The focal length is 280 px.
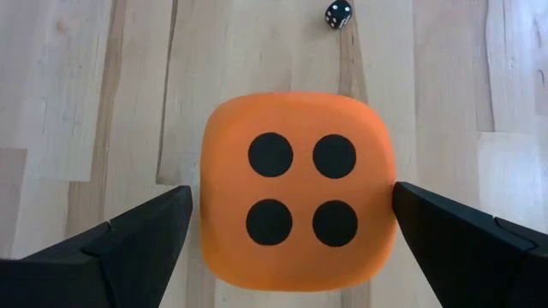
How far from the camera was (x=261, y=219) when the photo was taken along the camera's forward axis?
0.104m

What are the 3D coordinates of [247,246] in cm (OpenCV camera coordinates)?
(-0.9, 3.5, 10.3)

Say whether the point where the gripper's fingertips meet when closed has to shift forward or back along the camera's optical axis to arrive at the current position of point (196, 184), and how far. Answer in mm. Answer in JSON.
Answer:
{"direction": "forward", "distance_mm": 76}

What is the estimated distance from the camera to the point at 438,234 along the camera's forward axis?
83 mm

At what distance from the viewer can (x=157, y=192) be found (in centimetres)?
18.4

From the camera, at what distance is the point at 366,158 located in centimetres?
10.8

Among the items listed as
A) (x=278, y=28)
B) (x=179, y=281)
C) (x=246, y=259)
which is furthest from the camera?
(x=278, y=28)

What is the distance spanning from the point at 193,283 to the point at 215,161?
0.361 feet

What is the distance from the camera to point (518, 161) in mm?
192

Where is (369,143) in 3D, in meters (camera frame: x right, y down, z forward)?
(0.038, -0.004, 0.109)

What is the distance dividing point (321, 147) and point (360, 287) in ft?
0.396

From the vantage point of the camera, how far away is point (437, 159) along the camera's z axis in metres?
0.191

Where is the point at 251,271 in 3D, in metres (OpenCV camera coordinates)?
(-0.008, 0.044, 0.103)

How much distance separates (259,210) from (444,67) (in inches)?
7.10

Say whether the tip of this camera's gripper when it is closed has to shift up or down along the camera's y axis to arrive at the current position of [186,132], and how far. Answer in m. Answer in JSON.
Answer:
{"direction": "up", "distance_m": 0.032}

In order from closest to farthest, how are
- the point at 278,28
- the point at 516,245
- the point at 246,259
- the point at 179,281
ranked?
the point at 516,245 → the point at 246,259 → the point at 179,281 → the point at 278,28

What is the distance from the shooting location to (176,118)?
7.48 inches

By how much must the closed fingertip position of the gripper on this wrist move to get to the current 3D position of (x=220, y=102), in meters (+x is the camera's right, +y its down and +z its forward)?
(-0.046, -0.053, 0.083)

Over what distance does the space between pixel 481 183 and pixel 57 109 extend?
0.295m

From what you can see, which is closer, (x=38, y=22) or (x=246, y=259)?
(x=246, y=259)

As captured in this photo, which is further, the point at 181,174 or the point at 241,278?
the point at 181,174

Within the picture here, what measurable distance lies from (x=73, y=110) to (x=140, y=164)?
6.1 centimetres

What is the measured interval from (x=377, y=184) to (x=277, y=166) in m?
0.039

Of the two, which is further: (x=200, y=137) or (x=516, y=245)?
(x=200, y=137)

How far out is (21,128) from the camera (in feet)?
0.611

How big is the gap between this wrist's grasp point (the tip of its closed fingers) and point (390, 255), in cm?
11.1

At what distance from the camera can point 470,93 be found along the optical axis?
0.197 metres
